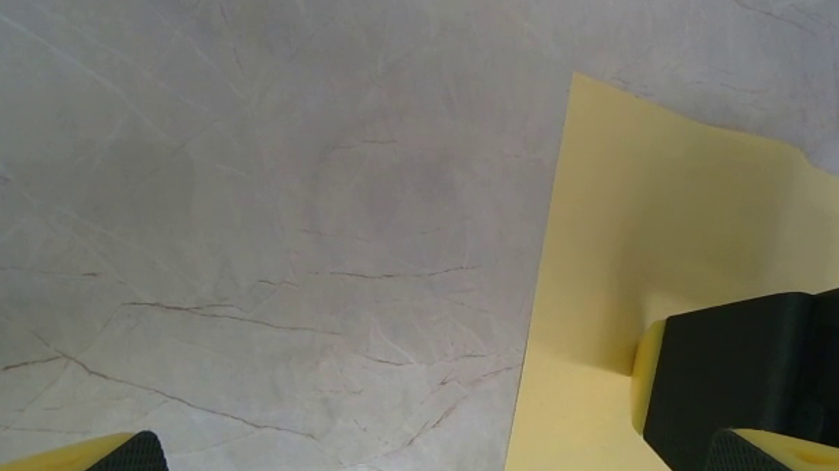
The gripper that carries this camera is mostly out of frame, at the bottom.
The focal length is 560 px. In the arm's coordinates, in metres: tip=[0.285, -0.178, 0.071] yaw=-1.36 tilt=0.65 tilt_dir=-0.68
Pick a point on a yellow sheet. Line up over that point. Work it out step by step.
Yellow sheet: at (680, 215)
Where the gripper would land: (321, 380)
Error right in the image ≈ 0.134 m
Error up in the image ≈ 0.041 m
Image right, in the arm's axes = (cos(yaw), sin(yaw)) = (cos(-1.36), sin(-1.36)) = (0.209, -0.978)
Image up, in the arm's axes = (-sin(yaw), cos(yaw)) = (0.978, 0.209)
Move = error right * image right + error up * image up = 0.134 * (0.209, -0.978) + 0.041 * (0.978, 0.209) = (0.068, -0.122) m
New position = tip + move = (0.285, -0.178) + (0.068, -0.122) = (0.353, -0.300) m
Distance to move = sqrt(0.068^2 + (-0.122)^2) = 0.140 m
Lined up before moving (within 0.02 m)? 0.140 >= 0.02, so no
